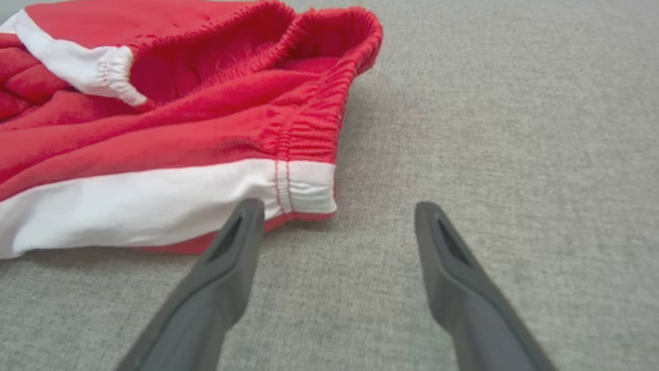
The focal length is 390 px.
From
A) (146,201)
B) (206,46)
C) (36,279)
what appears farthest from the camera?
(206,46)

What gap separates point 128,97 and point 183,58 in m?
0.028

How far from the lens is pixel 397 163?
15.5 cm

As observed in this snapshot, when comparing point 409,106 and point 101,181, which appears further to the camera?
point 409,106

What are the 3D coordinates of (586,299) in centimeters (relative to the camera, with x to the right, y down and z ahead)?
(7.5, 3.3, 10.8)

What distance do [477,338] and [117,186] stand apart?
0.368 ft

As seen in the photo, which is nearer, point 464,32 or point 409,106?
point 409,106

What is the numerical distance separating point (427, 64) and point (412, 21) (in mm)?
59

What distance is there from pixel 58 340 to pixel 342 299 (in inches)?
3.68

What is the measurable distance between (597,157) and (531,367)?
0.115m

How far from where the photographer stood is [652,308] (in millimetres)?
104

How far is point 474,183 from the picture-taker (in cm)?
14.3

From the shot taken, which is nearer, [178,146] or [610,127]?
[178,146]

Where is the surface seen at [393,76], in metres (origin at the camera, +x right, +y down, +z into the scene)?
(0.033, -0.056, 0.199)

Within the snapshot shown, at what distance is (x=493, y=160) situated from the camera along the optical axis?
150 millimetres

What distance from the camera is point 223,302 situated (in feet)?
0.262

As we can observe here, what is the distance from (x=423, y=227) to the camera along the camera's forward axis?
99 millimetres

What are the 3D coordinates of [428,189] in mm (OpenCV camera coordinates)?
(37, 1, 143)

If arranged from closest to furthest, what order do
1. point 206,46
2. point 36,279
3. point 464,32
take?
1. point 36,279
2. point 206,46
3. point 464,32

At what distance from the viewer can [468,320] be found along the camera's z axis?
7.3cm

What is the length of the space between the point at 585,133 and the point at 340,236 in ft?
0.362

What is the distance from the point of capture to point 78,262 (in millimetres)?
144

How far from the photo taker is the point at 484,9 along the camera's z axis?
251mm
